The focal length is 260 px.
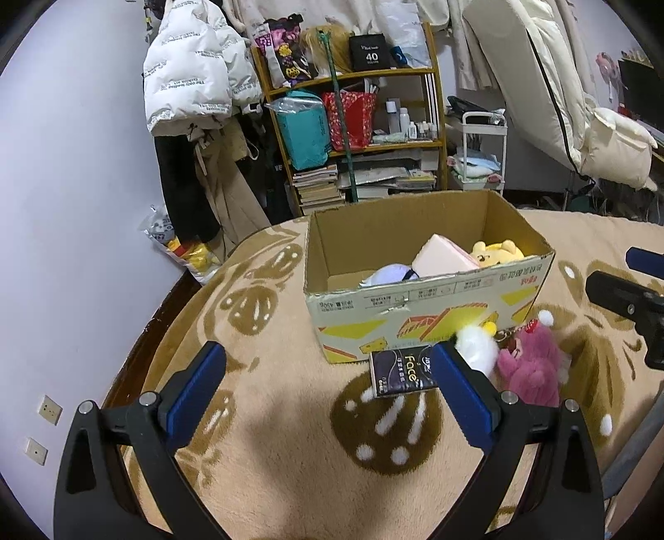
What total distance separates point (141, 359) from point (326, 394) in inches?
39.47

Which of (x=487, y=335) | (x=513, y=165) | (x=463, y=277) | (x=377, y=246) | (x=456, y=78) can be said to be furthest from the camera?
(x=513, y=165)

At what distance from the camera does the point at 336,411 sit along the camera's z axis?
22.3 cm

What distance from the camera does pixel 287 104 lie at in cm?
80.3

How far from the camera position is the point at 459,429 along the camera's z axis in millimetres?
181

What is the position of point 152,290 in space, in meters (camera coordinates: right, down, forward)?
(-0.782, 0.086, 0.945)

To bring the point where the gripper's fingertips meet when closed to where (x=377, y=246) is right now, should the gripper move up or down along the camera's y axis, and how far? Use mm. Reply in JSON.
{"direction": "up", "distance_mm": 67}

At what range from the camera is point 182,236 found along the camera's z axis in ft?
2.957

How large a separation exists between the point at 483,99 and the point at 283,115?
95.2 centimetres

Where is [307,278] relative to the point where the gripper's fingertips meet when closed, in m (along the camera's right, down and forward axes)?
(-0.017, -0.029, 0.077)

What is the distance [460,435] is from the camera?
176mm

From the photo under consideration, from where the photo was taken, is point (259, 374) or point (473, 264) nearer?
point (473, 264)

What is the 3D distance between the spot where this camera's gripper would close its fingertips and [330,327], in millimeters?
86

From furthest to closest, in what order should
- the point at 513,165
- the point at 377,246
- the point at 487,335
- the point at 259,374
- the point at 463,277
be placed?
the point at 513,165 > the point at 377,246 > the point at 259,374 > the point at 487,335 > the point at 463,277

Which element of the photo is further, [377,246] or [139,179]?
[139,179]

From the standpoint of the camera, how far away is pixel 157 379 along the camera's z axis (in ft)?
1.112

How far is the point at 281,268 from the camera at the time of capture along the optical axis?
1.404 ft

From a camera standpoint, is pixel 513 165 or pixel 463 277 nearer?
pixel 463 277

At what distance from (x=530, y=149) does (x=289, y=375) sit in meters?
1.578

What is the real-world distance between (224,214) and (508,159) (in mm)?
1494

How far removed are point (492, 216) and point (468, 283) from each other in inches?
6.45

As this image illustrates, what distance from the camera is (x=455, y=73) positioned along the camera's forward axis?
844 mm

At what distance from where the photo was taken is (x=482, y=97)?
0.856 m

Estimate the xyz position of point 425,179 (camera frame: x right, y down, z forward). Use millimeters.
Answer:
(422, -401, 1012)

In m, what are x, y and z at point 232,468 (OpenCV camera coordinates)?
(-0.094, 0.194, 0.183)

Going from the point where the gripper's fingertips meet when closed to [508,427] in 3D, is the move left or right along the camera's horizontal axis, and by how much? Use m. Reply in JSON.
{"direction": "right", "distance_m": 0.052}

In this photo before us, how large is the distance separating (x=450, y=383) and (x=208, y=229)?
1.034 metres
